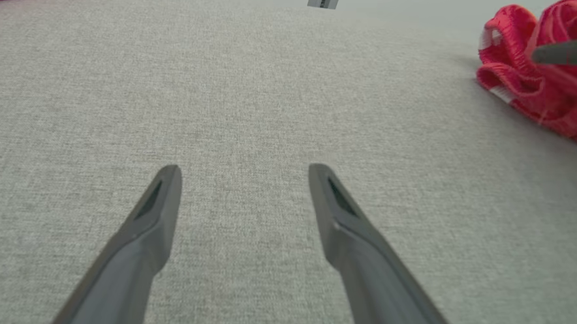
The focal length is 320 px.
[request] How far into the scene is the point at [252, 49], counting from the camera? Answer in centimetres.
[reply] about 25.3 centimetres
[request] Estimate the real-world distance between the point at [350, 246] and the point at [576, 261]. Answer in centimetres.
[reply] about 17.6 centimetres
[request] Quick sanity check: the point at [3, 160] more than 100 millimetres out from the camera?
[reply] yes
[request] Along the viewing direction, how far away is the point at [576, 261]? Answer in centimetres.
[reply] about 17.9 centimetres
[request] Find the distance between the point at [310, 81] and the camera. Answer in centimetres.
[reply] about 23.4 centimetres
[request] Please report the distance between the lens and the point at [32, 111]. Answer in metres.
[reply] about 0.159 metres
